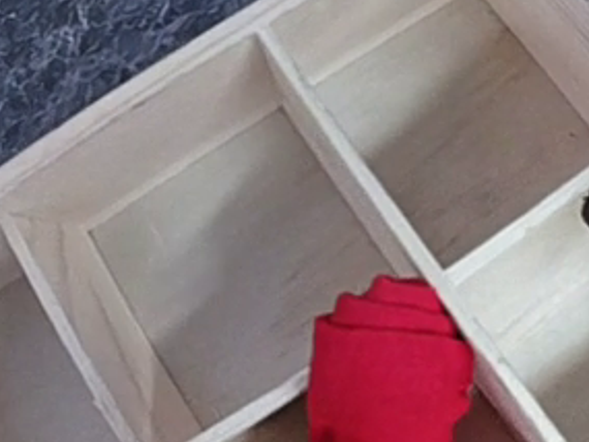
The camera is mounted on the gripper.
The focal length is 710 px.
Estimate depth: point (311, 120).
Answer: Depth: 17.1 centimetres.
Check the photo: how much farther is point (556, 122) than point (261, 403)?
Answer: By about 4.6 centimetres.
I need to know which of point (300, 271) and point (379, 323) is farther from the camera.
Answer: Probably point (300, 271).
